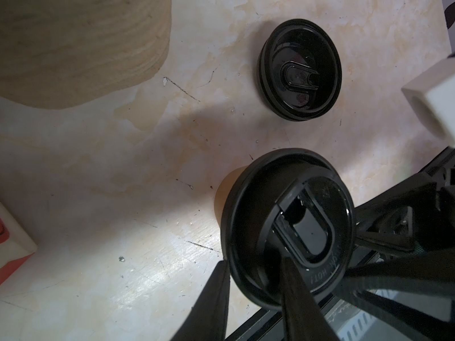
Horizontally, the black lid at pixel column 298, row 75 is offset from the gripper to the right.
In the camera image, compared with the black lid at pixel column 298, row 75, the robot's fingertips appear lower.
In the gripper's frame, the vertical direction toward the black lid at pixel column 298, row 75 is up.
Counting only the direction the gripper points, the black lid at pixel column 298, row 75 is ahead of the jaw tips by 0.160 metres.
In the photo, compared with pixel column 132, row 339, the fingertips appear higher.
